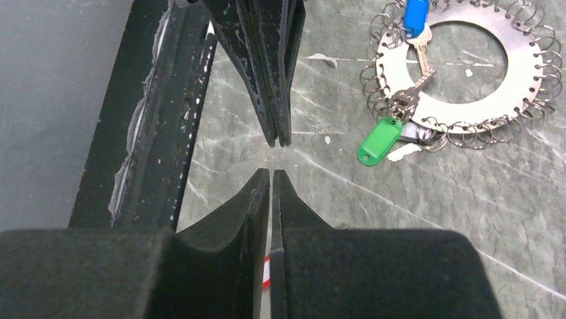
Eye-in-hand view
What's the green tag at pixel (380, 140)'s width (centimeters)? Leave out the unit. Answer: 2.1
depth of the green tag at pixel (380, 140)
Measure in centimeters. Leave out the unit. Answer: 28.9
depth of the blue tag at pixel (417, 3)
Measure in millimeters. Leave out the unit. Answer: 302
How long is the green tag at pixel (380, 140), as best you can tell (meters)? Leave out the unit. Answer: 0.049
